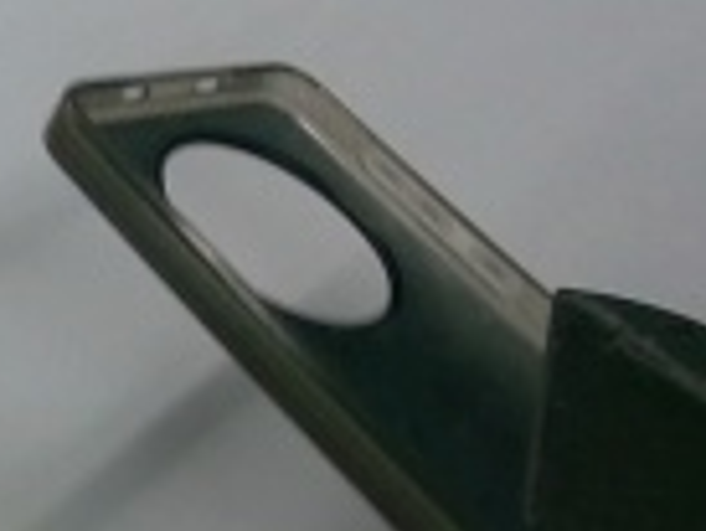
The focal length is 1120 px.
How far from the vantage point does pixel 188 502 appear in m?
0.264

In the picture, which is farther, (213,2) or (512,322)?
(213,2)

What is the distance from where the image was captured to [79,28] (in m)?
0.358

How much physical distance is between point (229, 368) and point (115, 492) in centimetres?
4.7

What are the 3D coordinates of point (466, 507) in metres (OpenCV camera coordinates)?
(0.016, 0.036, 0.174)

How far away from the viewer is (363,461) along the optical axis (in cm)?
17.2

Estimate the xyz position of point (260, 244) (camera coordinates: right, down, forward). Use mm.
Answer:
(-27, -6, 319)

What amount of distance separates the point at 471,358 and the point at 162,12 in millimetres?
201

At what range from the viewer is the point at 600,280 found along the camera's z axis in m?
0.340

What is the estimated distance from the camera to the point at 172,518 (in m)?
0.261

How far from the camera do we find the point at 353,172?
24.0cm

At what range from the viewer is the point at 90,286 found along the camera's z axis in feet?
0.970

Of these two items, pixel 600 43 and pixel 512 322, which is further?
pixel 600 43

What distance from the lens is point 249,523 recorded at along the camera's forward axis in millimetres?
265

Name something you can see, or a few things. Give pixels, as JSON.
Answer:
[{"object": "grey case", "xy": [373, 306]}]

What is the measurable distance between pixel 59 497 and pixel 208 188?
108mm
